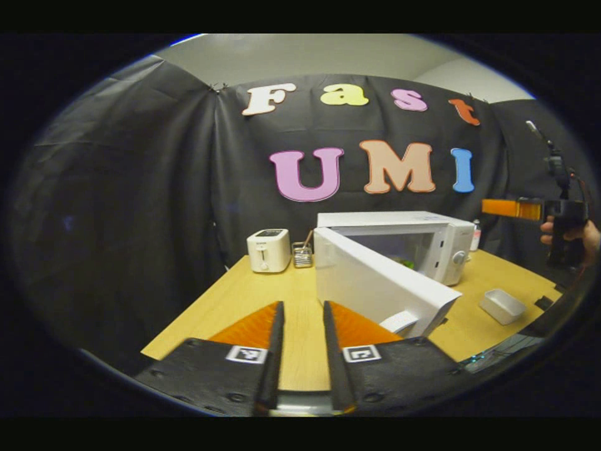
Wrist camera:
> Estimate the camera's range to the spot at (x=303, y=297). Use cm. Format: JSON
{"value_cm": 52.3}
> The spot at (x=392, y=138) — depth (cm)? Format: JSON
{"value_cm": 75.9}
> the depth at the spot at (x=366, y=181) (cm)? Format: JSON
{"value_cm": 81.2}
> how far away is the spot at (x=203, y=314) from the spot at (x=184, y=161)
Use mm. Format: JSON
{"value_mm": 683}
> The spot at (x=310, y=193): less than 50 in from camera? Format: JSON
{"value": true}
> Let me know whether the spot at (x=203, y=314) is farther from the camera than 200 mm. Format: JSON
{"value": true}
